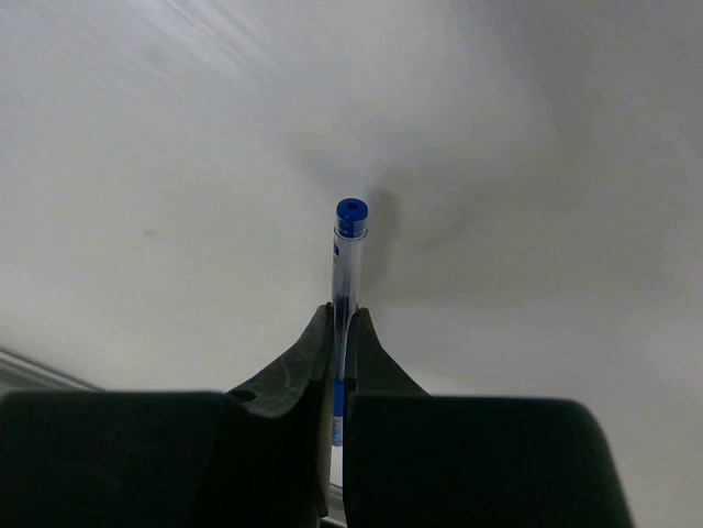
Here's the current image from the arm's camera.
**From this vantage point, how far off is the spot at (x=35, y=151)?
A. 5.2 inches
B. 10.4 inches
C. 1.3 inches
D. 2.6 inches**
A. 5.2 inches

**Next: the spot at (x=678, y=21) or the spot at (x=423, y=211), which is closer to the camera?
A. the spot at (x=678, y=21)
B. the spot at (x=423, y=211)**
A. the spot at (x=678, y=21)

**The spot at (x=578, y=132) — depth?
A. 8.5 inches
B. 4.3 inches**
B. 4.3 inches

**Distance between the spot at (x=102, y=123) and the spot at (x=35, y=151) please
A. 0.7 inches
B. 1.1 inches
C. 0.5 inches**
B. 1.1 inches

